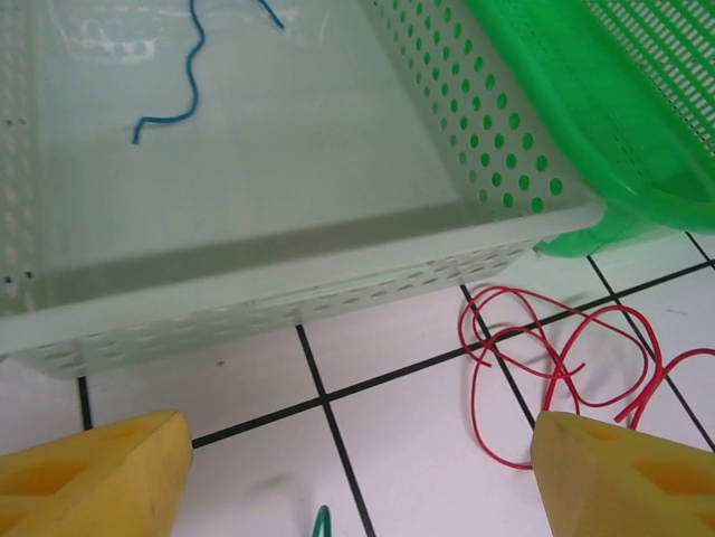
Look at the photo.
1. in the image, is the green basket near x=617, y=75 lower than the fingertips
No.
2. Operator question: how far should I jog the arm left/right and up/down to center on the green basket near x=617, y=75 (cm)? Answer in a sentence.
To aim the arm at the green basket near x=617, y=75, jog it 23.3 cm to the right and 5.5 cm up.
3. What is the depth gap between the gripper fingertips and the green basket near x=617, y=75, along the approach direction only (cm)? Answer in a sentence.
Along where the gripper points, the separation between its tips and the green basket near x=617, y=75 is 36.5 cm.
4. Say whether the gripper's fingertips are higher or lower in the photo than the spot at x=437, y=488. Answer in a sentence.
In the photo, the gripper's fingertips appear higher than the spot at x=437, y=488.
